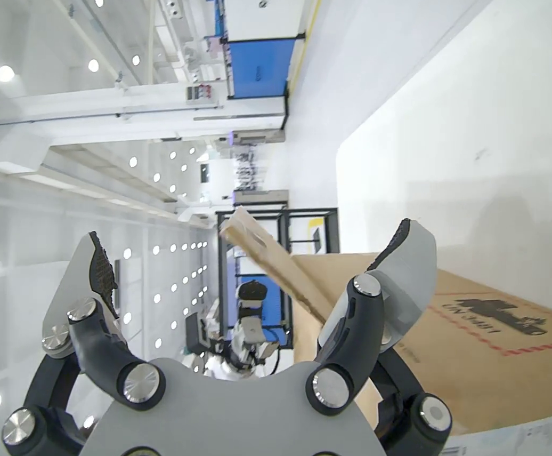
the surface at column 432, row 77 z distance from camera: 30.0 cm.
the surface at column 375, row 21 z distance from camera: 156.2 cm.
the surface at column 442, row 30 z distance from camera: 107.8 cm.
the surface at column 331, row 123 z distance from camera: 260.0 cm.
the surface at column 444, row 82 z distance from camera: 28.5 cm.
